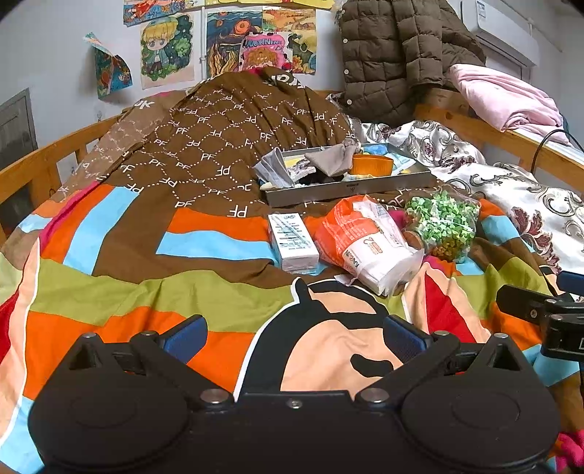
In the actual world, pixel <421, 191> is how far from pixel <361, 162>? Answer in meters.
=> ~0.153m
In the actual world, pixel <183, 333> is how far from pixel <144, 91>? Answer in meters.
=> ~1.389m
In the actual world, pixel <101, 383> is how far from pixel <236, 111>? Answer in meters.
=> ~0.836m
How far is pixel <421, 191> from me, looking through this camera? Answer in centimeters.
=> ~45.8cm
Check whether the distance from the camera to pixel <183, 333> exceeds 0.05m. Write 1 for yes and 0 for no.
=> 1
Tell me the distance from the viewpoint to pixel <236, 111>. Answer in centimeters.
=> ~73.8cm
